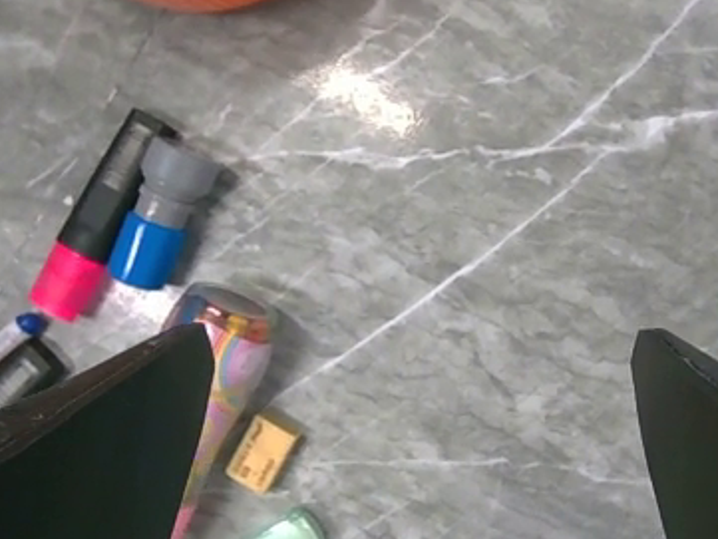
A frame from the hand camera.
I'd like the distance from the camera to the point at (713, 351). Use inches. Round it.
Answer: 14
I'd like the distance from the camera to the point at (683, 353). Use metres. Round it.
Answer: 0.12
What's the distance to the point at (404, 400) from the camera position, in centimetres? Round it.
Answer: 37
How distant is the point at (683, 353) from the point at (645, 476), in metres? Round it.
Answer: 0.26
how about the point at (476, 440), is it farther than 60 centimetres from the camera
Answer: No.
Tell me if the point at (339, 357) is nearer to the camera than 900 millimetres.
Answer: Yes.
